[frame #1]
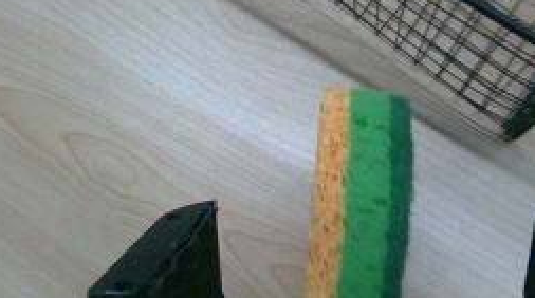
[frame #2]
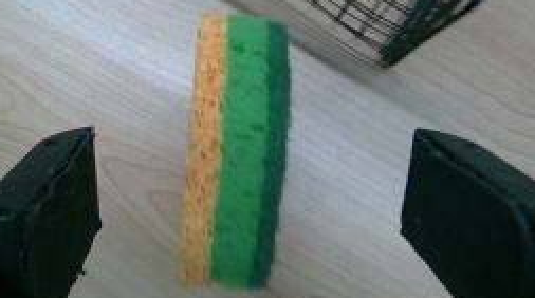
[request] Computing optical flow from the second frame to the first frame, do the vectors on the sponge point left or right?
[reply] Right.
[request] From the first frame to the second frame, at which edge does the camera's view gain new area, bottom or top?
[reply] Bottom.
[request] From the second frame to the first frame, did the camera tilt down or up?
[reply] Up.
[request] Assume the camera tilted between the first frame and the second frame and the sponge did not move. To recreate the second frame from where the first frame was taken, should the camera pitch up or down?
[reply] Down.
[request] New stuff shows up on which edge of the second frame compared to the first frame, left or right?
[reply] Right.
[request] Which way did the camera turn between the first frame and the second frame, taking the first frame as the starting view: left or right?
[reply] Right.
